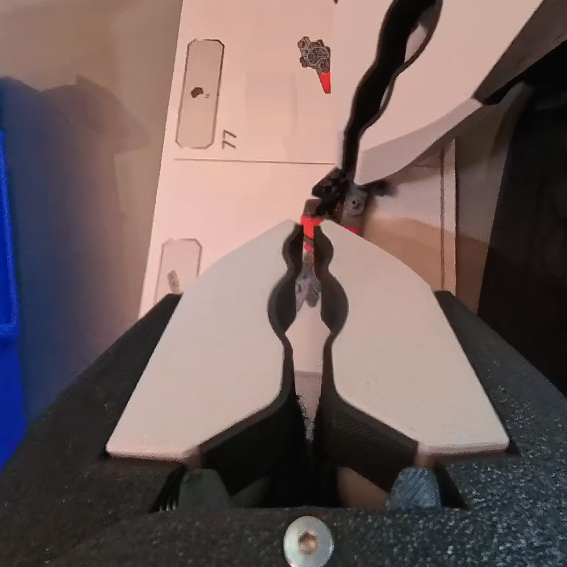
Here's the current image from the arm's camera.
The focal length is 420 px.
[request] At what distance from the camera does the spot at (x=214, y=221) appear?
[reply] about 178 millimetres
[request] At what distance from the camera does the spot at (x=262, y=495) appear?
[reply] about 156 millimetres
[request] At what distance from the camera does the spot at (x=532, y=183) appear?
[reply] about 150 millimetres
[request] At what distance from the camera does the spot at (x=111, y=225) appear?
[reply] about 184 millimetres
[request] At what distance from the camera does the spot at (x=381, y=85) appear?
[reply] about 137 millimetres
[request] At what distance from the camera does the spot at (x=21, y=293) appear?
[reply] about 185 millimetres
